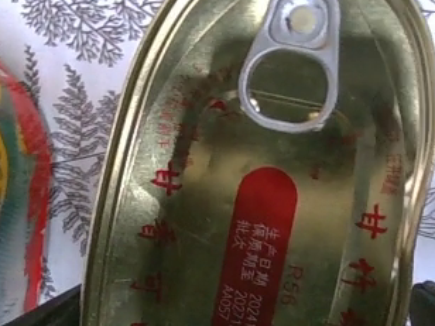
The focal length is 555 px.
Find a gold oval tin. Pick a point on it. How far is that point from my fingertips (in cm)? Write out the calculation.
Where the fingertips would meet: pixel (258, 297), depth ≈ 14.9 cm
Gold oval tin: pixel (256, 236), depth ≈ 11.7 cm
Forward = object depth − fingertip depth = 11.7 − 14.9 = -3.2 cm
Right of the fingertips ≈ 0.0 cm
Down from the fingertips ≈ -1.7 cm
Straight-line distance = √(forward² + right² + down²) = √((-3.2)² + 0.0² + (-1.7)²) = 3.6 cm
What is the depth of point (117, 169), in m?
0.115
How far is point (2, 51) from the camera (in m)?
0.161
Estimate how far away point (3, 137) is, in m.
0.135
